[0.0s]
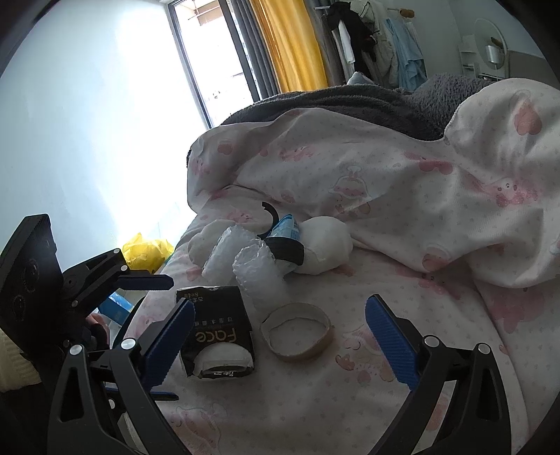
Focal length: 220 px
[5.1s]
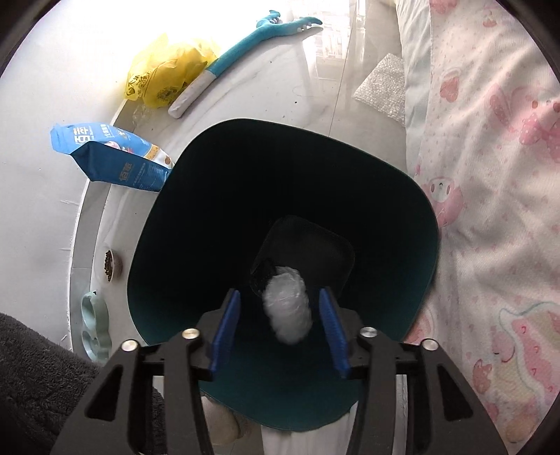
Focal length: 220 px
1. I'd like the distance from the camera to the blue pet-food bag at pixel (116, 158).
319 mm
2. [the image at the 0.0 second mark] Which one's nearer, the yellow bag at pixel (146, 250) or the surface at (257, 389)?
The surface at (257, 389)
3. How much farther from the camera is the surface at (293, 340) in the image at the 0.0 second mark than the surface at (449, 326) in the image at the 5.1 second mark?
77 mm
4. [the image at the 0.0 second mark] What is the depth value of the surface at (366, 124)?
269 mm
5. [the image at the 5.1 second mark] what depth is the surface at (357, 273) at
348 mm
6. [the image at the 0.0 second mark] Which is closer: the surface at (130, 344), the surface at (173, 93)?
The surface at (130, 344)
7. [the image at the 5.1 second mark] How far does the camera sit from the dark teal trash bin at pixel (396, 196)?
138 mm
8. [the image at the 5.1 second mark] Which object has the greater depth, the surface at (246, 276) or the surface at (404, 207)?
The surface at (246, 276)
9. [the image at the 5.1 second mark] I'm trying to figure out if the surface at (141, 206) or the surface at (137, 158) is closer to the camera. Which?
The surface at (137, 158)
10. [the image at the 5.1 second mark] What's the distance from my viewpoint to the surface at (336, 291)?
384 mm
